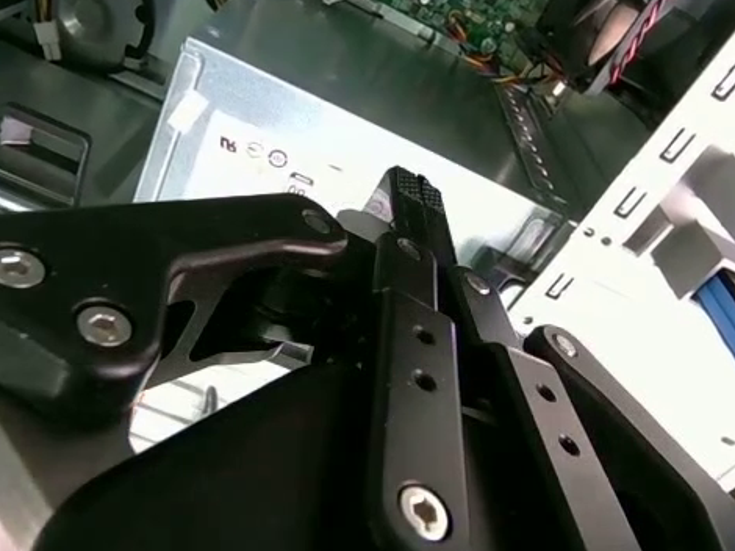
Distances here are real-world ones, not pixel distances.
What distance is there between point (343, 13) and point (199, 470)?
263 mm

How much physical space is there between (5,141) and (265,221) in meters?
0.157

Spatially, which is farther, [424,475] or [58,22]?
[58,22]

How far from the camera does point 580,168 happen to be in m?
0.247

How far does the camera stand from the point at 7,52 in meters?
0.316

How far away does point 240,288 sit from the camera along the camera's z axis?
106 millimetres

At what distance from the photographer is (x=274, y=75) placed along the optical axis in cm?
19.4

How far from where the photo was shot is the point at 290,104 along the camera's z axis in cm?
19.8

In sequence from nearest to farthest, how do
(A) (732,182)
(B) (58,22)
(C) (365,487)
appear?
(C) (365,487) → (B) (58,22) → (A) (732,182)

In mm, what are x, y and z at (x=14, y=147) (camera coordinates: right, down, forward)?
(-124, -45, 215)

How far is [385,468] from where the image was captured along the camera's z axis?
67 millimetres

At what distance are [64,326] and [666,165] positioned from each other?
6.93 inches

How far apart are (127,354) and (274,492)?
0.074 feet

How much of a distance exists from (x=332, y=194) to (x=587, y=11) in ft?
0.411

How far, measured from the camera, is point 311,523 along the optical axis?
0.068 meters

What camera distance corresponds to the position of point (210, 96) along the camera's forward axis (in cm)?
19.7

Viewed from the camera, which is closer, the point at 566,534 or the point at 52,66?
the point at 566,534

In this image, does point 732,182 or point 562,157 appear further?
point 732,182

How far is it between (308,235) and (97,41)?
0.957ft

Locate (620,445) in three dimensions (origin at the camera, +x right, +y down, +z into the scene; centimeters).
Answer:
(4.1, 2.8, 10.2)

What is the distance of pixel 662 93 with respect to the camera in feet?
0.608

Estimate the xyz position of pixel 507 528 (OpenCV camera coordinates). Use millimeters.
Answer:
(17, 31, 77)

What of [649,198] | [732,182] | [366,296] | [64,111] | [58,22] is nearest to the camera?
[366,296]
